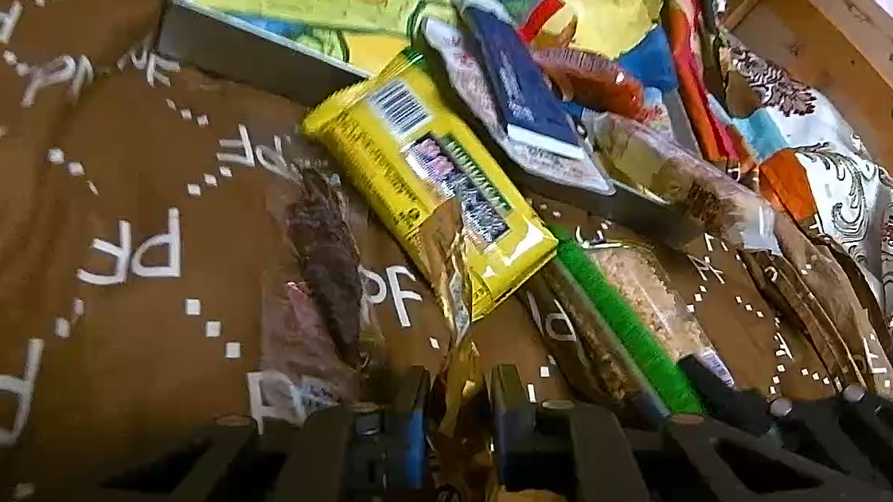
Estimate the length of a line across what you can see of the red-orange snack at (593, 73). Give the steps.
Actual span: about 3.8 cm
Opposite edges: (582, 106), (600, 55)
Span in pixels = sqrt((600 - 582)^2 + (106 - 55)^2) = 54 px
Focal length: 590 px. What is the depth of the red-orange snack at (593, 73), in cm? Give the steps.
Distance = focal length * actual span / span in pixels = 590 * 3.8 / 54 = 41.5 cm
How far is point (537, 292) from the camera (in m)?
0.26
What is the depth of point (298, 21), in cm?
29.0
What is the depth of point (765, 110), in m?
0.53
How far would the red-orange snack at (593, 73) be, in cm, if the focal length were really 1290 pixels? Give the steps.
Distance = focal length * actual span / span in pixels = 1290 * 3.8 / 54 = 90.8 cm
